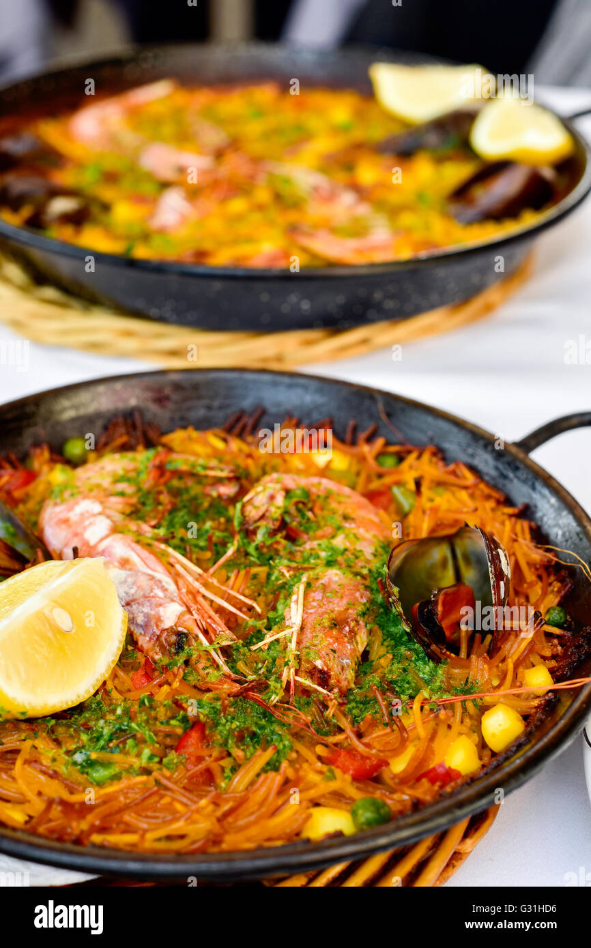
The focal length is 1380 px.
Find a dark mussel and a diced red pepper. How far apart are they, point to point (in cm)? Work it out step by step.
Dark mussel: at (447, 585), depth ≈ 64.4 cm
Diced red pepper: at (355, 763), depth ≈ 61.4 cm
Offset in the image plane ≈ 8.9 cm
Depth offset = 64.4 − 61.4 = 3.0 cm
Straight-line distance = √(offset in the image plane² + depth offset²) = √(8.9² + 3.0²) = 9.4 cm
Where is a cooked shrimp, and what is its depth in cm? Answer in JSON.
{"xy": [132, 560], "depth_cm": 69.2}
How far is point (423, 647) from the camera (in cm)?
64.9
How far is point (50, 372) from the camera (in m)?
0.955
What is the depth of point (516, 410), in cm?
93.4
